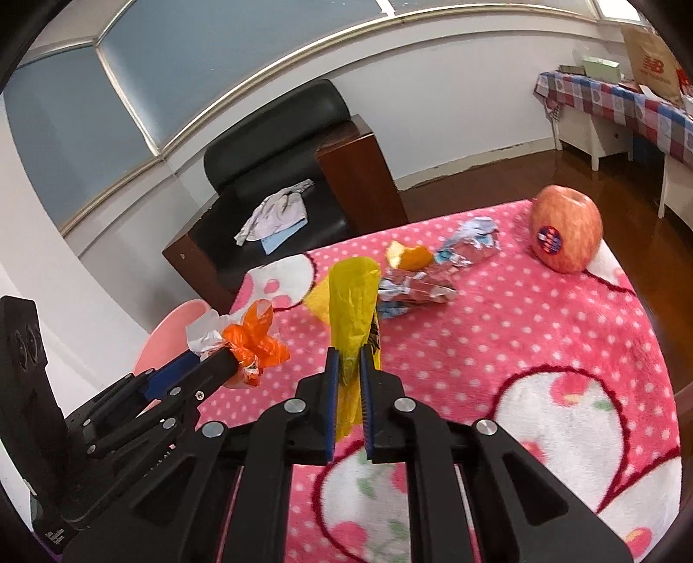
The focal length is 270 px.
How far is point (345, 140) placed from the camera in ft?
2.270

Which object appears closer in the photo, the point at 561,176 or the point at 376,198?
the point at 376,198

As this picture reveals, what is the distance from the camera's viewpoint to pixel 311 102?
1.037m

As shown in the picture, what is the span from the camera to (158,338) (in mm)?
429

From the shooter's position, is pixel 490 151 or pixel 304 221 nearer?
pixel 304 221

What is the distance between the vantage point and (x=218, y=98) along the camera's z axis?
3.574 feet

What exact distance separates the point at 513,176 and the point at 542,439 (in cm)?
150.0

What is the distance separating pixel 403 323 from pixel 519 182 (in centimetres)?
135.5

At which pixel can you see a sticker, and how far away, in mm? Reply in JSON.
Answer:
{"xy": [550, 240], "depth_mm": 181}

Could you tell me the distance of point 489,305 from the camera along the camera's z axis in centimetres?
21.9

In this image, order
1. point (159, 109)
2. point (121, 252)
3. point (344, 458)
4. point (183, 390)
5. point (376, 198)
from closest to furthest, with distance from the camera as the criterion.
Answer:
point (183, 390) < point (344, 458) < point (376, 198) < point (121, 252) < point (159, 109)

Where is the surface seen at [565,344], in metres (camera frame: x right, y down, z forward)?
(0.174, 0.047, 0.157)

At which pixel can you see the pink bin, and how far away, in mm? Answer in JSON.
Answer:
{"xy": [173, 334], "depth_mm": 447}

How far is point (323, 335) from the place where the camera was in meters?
0.284

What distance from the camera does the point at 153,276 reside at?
1150 millimetres

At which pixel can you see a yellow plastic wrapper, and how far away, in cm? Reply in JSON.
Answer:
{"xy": [351, 303], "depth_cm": 12.1}

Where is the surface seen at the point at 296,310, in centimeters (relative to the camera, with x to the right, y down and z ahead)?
(-6.4, 3.1, 33.2)

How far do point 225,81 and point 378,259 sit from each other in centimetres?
147.2

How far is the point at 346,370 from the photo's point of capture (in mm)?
118

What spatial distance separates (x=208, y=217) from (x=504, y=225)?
3.485 ft

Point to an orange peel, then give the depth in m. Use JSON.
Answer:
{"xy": [412, 256], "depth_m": 0.254}
